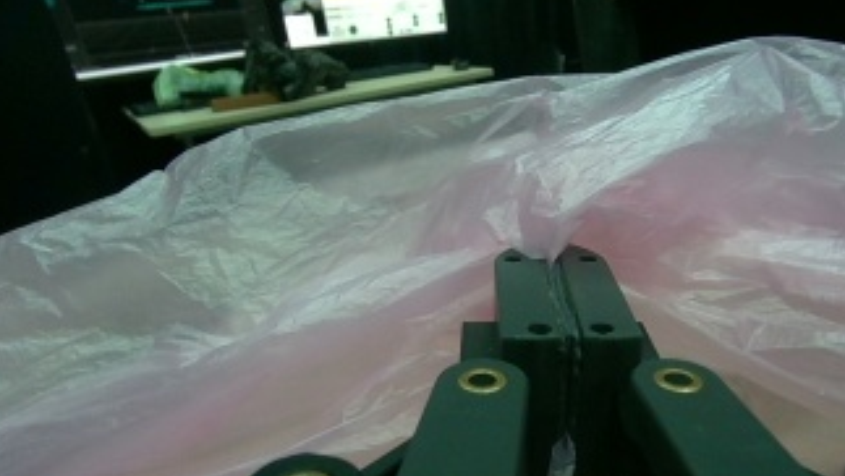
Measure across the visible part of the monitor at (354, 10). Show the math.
Physical size: about 61.0 cm
Endpoints: (270, 10), (443, 10)
Apparent size = 443 - 270 = 173 px
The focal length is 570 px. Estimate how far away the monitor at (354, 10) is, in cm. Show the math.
Depth = focal length * physical size / apparent size = 570 * 61.0 / 173 = 201.0 cm
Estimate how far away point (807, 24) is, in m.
1.107
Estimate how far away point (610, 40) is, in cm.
147.7
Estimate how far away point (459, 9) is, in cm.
229.4
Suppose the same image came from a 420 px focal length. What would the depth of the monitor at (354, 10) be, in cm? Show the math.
Depth = focal length * physical size / apparent size = 420 * 61.0 / 173 = 148.1 cm
